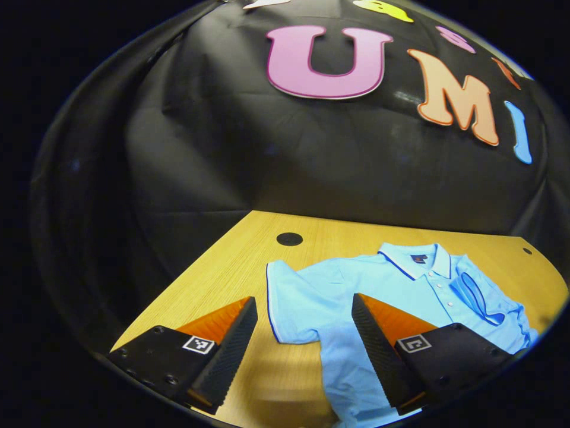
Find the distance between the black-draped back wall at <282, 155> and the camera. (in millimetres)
431 millimetres

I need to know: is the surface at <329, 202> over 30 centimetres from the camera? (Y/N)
Y

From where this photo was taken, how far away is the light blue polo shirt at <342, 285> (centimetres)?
24.5 centimetres

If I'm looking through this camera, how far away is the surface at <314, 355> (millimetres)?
140 millimetres

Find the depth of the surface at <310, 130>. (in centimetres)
39.3 centimetres

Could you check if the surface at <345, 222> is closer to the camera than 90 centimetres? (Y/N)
Y

